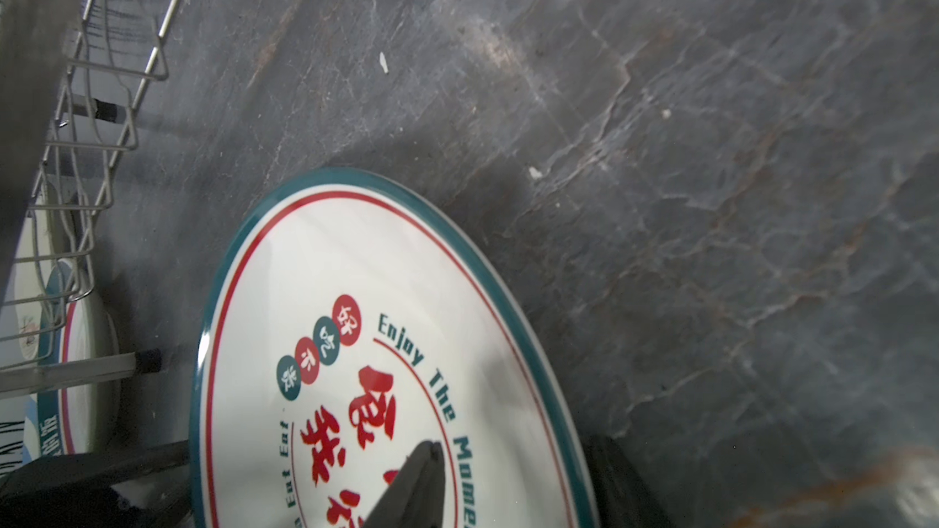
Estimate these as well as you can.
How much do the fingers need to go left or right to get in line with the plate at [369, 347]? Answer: Left 0.051 m
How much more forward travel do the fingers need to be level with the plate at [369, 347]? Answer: About 0.043 m
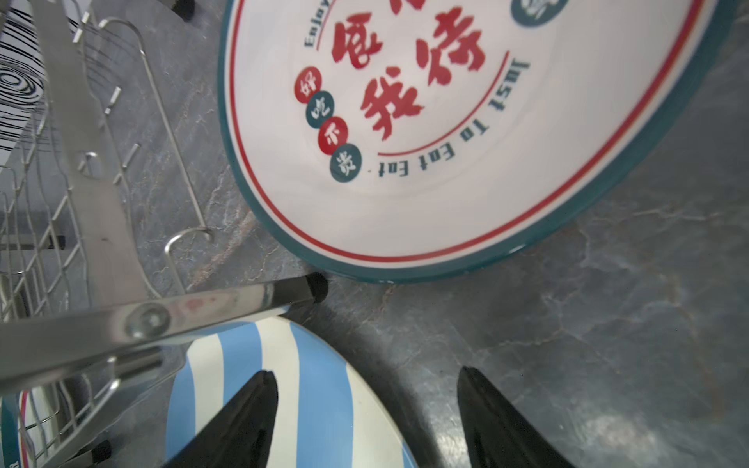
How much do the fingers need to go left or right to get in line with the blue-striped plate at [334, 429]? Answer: Left 0.015 m
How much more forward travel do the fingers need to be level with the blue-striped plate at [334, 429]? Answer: About 0.016 m
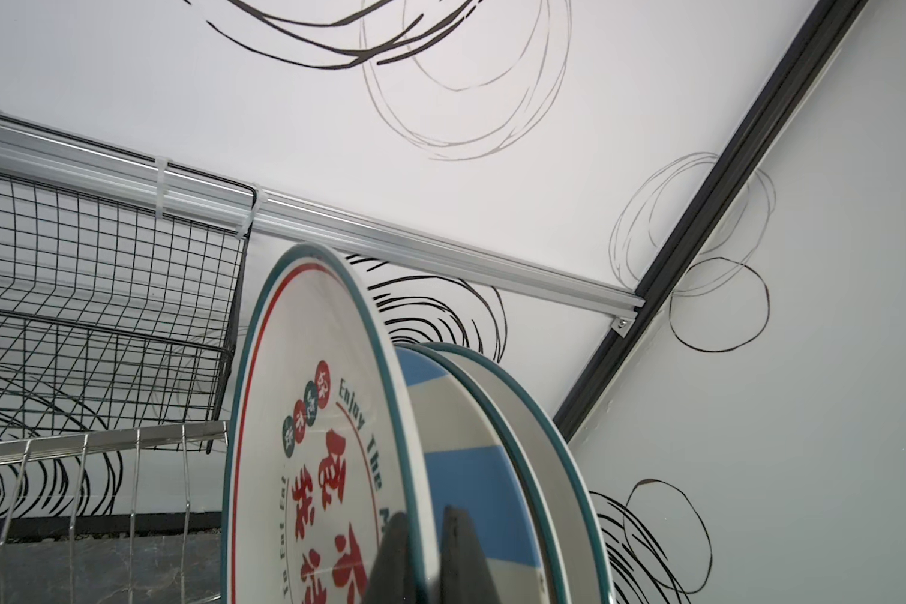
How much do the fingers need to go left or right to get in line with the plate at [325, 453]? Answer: Left 0.039 m
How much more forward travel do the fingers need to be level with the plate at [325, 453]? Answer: About 0.057 m
